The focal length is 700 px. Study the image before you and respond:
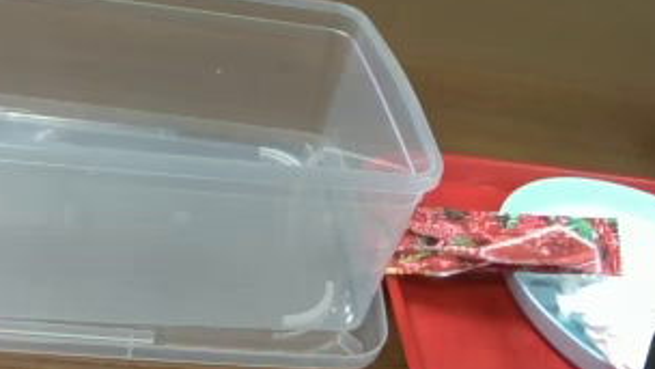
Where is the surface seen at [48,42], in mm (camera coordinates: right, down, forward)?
(-163, -83, 396)

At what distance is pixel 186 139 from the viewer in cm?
43.3

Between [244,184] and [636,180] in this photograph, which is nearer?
[244,184]

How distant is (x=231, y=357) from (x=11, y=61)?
22.3cm

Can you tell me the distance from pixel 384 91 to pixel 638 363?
174 millimetres

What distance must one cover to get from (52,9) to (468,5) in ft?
1.223

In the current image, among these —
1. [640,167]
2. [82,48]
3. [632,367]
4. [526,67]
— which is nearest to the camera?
[632,367]

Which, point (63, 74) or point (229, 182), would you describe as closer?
point (229, 182)

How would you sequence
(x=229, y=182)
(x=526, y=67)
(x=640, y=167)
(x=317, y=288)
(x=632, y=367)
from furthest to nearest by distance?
1. (x=526, y=67)
2. (x=640, y=167)
3. (x=632, y=367)
4. (x=317, y=288)
5. (x=229, y=182)

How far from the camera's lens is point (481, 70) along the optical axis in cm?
63.7

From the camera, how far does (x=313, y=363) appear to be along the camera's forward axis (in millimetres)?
320

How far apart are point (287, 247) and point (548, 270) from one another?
5.72 inches

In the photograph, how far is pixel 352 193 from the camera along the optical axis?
26.8cm

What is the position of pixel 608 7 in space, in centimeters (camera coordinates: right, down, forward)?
(26.0, -16.4, 64.2)

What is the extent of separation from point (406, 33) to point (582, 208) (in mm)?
245

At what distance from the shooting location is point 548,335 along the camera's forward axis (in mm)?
356

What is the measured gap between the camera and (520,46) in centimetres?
65.2

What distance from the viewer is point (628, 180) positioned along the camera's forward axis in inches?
19.51

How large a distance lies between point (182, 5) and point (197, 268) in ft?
0.572

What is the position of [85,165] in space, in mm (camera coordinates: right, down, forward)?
(-84, -7, 240)

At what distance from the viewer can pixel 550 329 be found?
1.154ft

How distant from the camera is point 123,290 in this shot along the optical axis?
0.293m

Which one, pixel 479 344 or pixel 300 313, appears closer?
pixel 300 313
